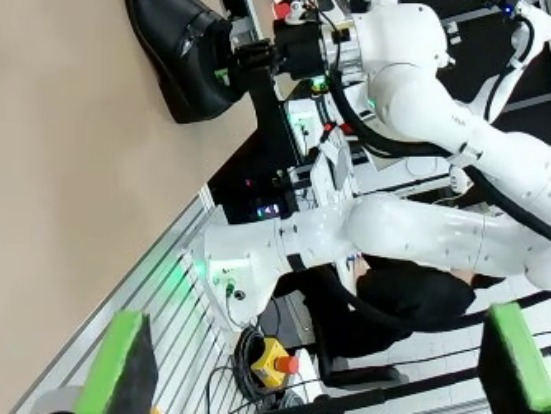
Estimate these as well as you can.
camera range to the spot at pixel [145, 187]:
27.9 inches.
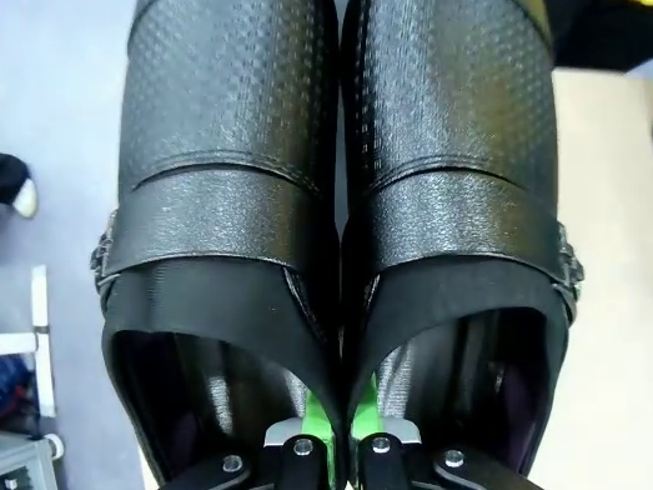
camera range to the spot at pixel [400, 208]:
4.5 inches.
